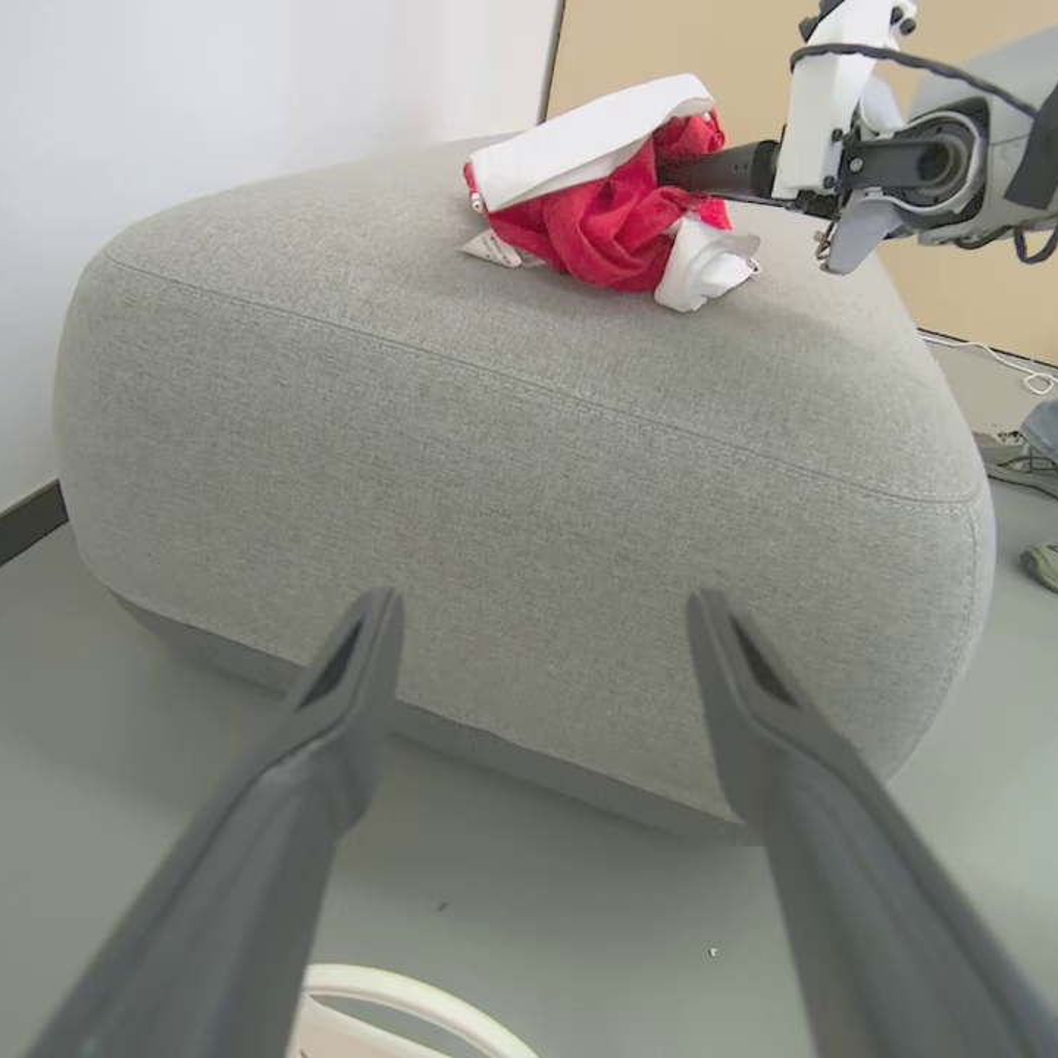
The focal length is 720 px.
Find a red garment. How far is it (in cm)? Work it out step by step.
Position in the image: (595, 225)
Edges: (606, 178), (658, 281)
Size in pixels = sqrt((658 - 606)**2 + (281 - 178)**2) = 115 px
Actual size ~ 5.9 cm
Depth = focal length * actual size / size in pixels = 720 * 5.9 / 115 = 36.9 cm
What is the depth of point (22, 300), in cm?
57.7
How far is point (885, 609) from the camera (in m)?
0.344
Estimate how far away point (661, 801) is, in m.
0.444
